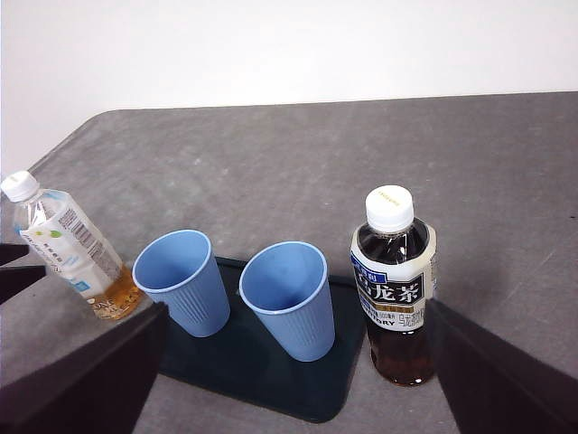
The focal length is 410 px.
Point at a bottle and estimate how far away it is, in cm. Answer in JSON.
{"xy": [51, 221], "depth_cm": 40.6}
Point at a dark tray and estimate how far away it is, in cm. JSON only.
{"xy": [241, 363], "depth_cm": 42.9}
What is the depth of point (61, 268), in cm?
44.1
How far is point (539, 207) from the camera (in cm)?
49.2
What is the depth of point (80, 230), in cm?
43.6
